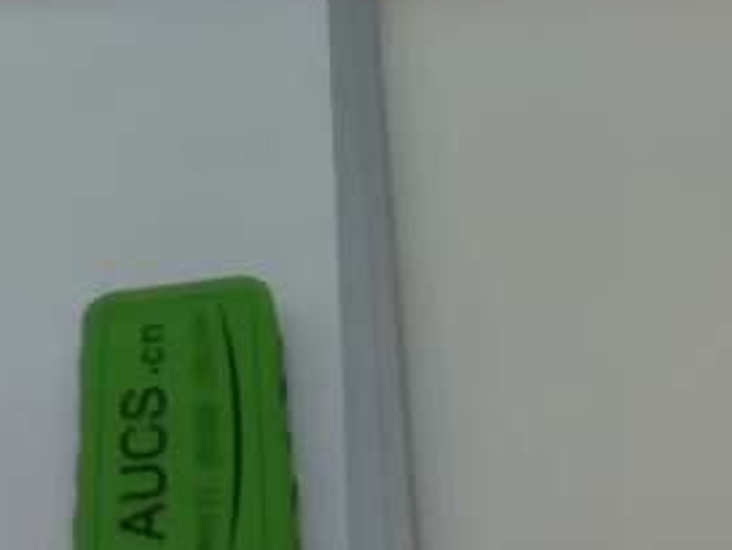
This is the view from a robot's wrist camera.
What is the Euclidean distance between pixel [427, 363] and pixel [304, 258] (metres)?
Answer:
Pixel [304, 258] lies at a distance from pixel [427, 363] of about 0.055 metres.
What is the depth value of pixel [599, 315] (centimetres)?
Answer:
Pixel [599, 315] appears at a camera distance of 49.2 centimetres.
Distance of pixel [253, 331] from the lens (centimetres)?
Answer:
The distance from the camera to pixel [253, 331] is 46.6 centimetres.
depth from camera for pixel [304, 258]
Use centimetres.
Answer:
From where the picture was taken, pixel [304, 258] is about 51.1 centimetres away.
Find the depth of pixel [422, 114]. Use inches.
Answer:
Pixel [422, 114] sits 21.9 inches from the camera.
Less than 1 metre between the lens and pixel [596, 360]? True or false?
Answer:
true
